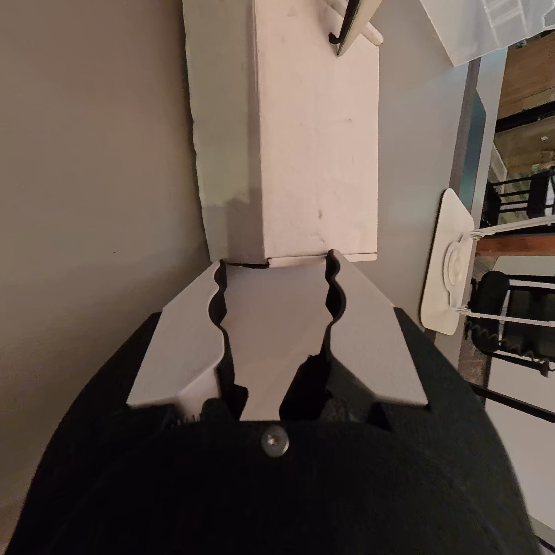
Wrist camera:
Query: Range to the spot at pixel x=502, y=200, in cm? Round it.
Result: 329 centimetres.
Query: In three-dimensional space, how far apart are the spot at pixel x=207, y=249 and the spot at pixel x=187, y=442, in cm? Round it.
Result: 12 centimetres.
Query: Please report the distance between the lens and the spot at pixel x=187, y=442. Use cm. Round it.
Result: 5 centimetres.
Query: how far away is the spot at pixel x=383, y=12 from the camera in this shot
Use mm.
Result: 248 millimetres.
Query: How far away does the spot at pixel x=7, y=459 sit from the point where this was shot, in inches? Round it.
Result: 4 inches.
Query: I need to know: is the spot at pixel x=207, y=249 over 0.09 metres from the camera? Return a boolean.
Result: True
